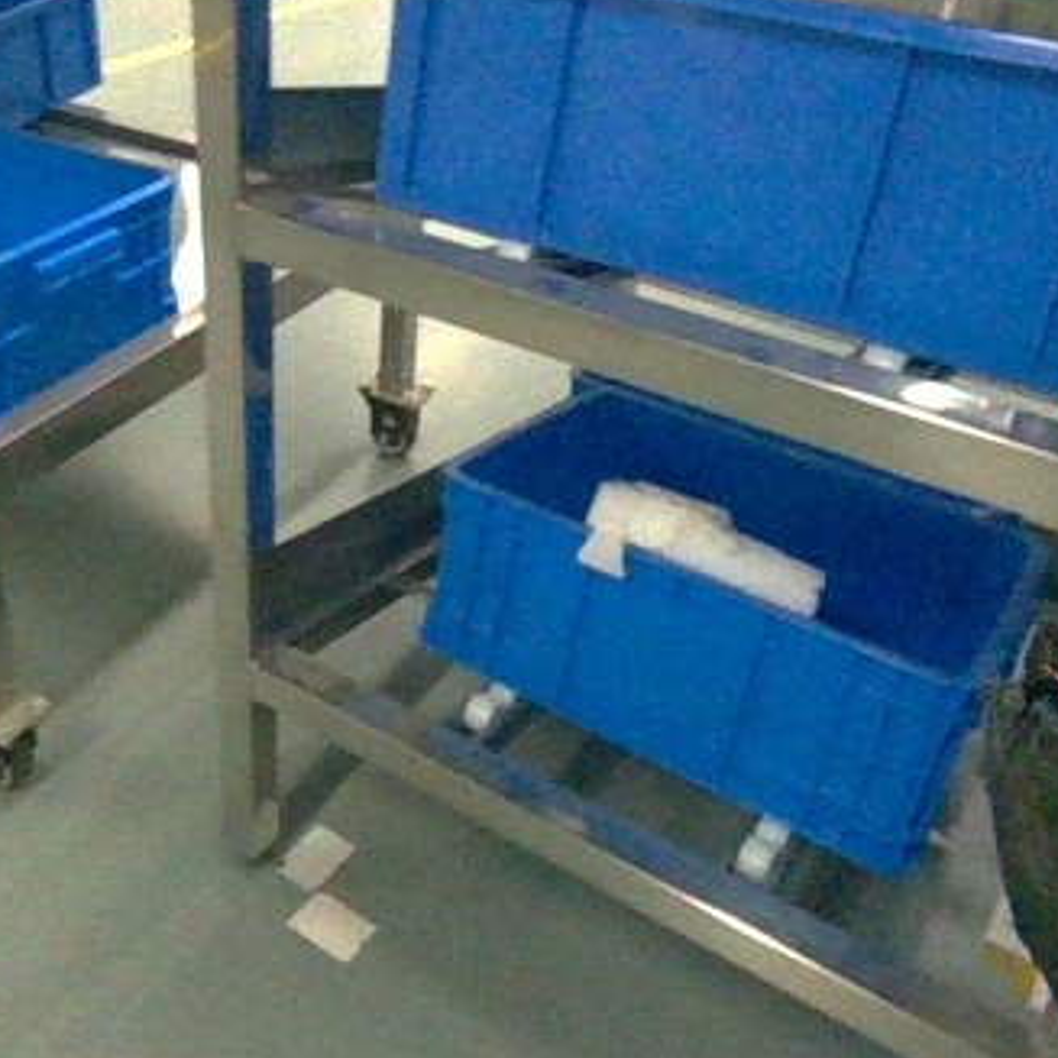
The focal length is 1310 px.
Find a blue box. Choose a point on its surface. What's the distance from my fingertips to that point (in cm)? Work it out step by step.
Where the fingertips would meet: pixel (471, 690), depth ≈ 10.0 cm
Blue box: pixel (959, 195), depth ≈ 68.2 cm
Forward = object depth - fingertip depth = 68.2 - 10.0 = 58.2 cm
Right of the fingertips ≈ 30.6 cm
Down from the fingertips ≈ -12.8 cm
Total distance = sqrt(forward^2 + right^2 + down^2) = sqrt(58.2^2 + 30.6^2 + (-12.8)^2) = 67.0 cm
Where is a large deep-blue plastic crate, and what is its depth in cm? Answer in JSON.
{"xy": [829, 723], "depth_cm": 92.7}
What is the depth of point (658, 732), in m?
1.014
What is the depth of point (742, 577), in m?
0.958
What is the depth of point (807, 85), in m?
0.712
